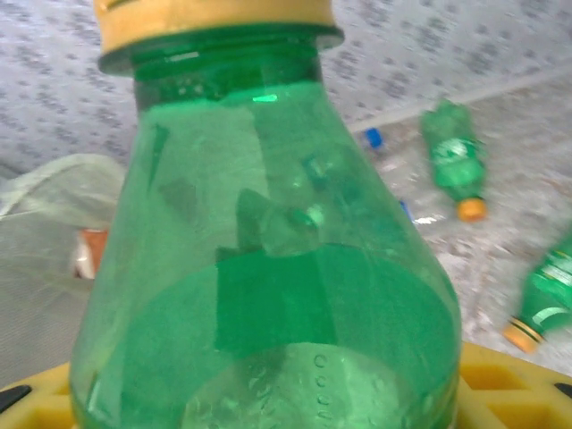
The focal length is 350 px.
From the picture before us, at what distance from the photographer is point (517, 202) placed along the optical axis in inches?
16.15

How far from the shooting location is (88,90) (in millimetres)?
548

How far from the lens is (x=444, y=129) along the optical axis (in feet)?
1.402

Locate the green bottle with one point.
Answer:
[269, 269]

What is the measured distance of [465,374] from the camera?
68 mm

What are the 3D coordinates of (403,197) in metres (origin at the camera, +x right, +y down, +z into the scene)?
(0.147, -0.023, 0.440)

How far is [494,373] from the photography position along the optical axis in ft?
0.216

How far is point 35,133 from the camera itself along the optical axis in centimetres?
64.6

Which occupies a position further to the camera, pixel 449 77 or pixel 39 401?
pixel 449 77

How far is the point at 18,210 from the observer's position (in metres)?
0.359

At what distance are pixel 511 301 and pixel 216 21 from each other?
424 mm

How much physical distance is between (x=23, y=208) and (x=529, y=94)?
623mm

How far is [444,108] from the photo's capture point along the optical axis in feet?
1.448

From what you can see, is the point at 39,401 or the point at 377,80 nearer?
the point at 39,401

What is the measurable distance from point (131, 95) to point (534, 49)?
585mm

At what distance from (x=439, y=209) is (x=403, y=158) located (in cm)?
11.6

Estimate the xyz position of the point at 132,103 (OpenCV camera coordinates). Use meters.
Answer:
(-0.254, -0.184, 0.571)

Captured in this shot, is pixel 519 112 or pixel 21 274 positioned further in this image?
pixel 519 112
